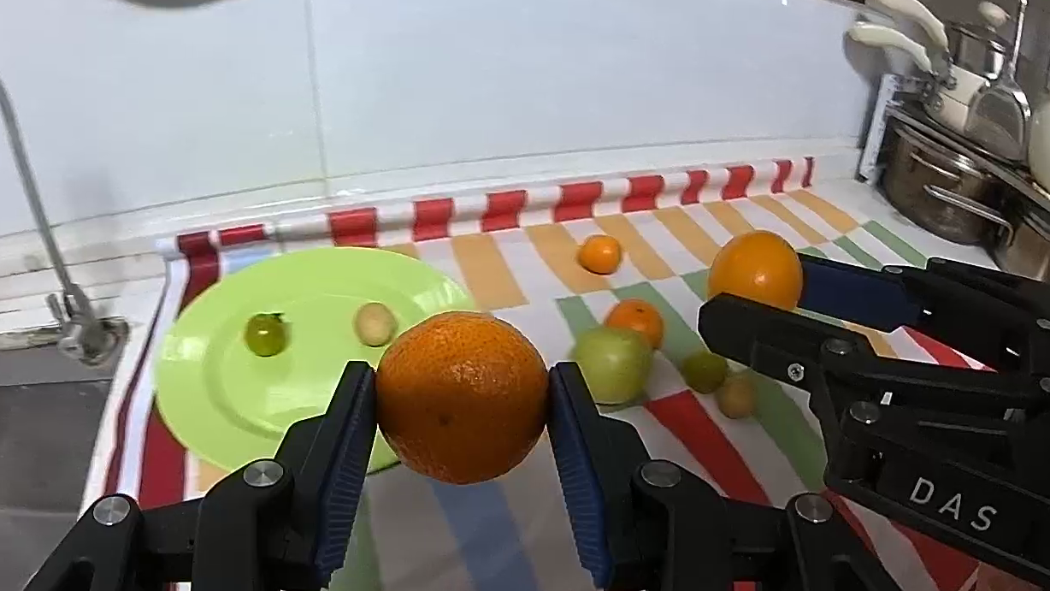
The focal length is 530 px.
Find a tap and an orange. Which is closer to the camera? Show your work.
Tap: at (84, 338), depth: about 32.6 cm
Orange: at (459, 384), depth: about 10.6 cm
Compare the depths: 10.6 < 32.6
Closer to the camera: orange
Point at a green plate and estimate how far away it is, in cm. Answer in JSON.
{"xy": [232, 403], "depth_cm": 29.6}
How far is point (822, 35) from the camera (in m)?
0.49
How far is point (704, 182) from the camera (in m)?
0.52
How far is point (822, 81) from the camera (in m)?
0.53
